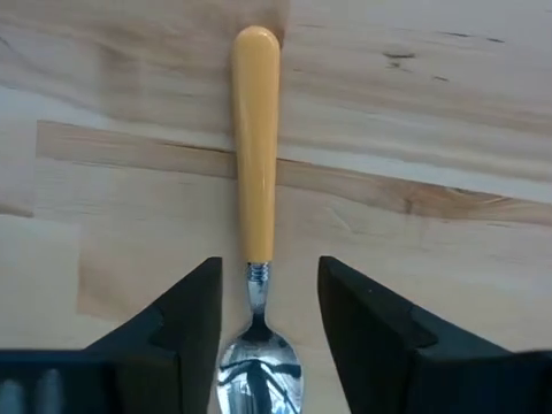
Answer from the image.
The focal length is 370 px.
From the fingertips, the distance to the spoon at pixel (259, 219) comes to 0.061 m.
